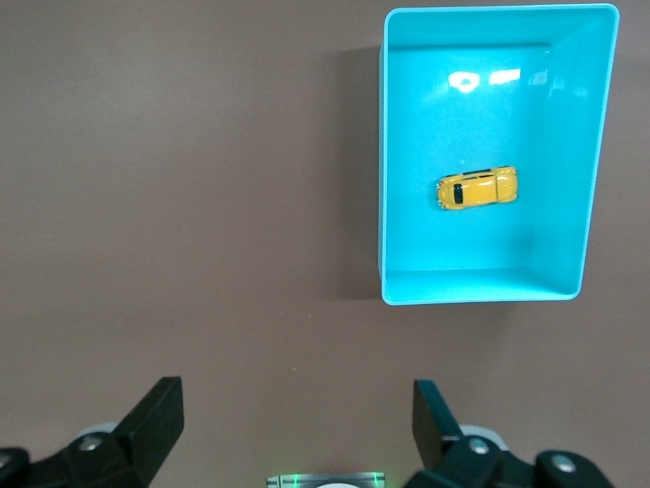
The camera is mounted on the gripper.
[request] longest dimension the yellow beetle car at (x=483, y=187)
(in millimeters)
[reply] 102 mm
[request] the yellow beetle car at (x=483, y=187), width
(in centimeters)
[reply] 4.5 cm
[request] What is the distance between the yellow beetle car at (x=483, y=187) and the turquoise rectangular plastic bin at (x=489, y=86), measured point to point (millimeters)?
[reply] 132 mm
